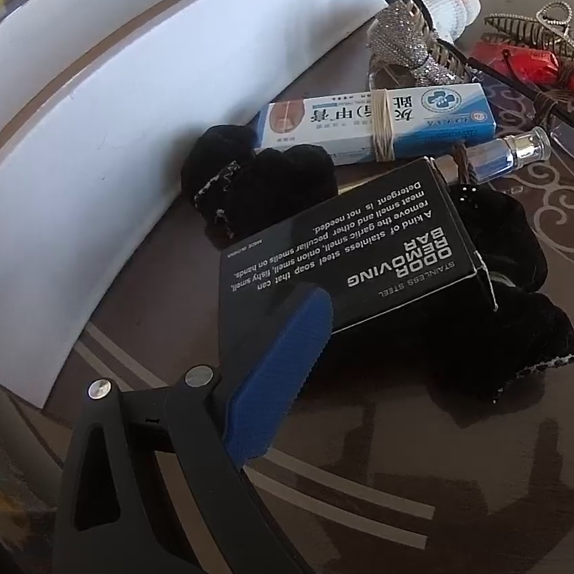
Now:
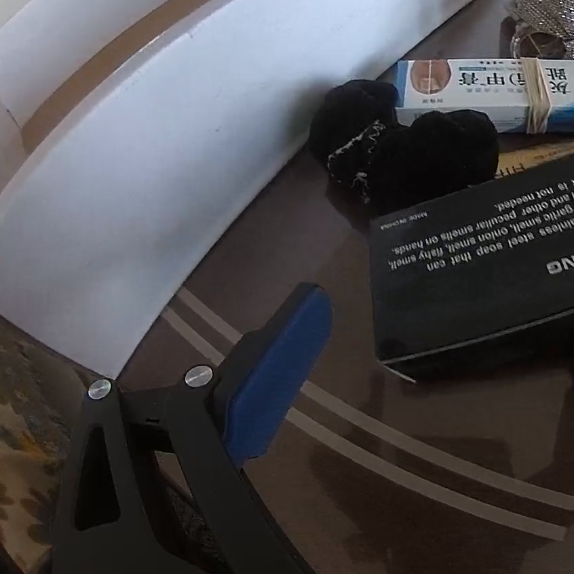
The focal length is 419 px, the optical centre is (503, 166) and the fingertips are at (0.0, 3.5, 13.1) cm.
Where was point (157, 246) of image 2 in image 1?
[64, 285]
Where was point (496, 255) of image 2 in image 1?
[309, 273]
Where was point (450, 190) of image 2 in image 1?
[282, 218]
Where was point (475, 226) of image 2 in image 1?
[296, 248]
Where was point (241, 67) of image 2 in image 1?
[120, 120]
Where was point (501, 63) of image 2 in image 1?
[351, 97]
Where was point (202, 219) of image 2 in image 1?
[99, 260]
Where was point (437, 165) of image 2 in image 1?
[276, 197]
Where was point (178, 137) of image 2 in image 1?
[71, 187]
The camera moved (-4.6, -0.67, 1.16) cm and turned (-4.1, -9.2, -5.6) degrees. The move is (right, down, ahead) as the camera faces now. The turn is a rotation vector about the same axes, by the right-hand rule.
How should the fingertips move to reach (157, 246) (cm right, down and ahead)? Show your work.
In image 1: (64, 285)
Lens distortion: too large to triangulate
Depth ≈ 12.8 cm
Right of the camera ≈ -14.5 cm
Down from the camera ≈ 3.3 cm
Offset = (right, down, depth) - fingertips = (-14.5, 3.3, 12.8) - (0.0, 3.5, 13.1) = (-14.5, -0.2, -0.3) cm
Between the fingers? no
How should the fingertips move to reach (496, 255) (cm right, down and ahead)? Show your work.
In image 1: (309, 273)
Lens distortion: too large to triangulate
Depth ≈ 13.1 cm
Right of the camera = (x - centre x) * depth / focal length = (496 - 503) * 13.1 / 419 = -0.2 cm
Down from the camera = (y - centre y) * depth / focal length = (255 - 166) * 13.1 / 419 = 2.8 cm
Offset = (right, down, depth) - fingertips = (-0.2, 2.8, 13.1) - (0.0, 3.5, 13.1) = (-0.2, -0.7, 0.0) cm
Between the fingers? yes
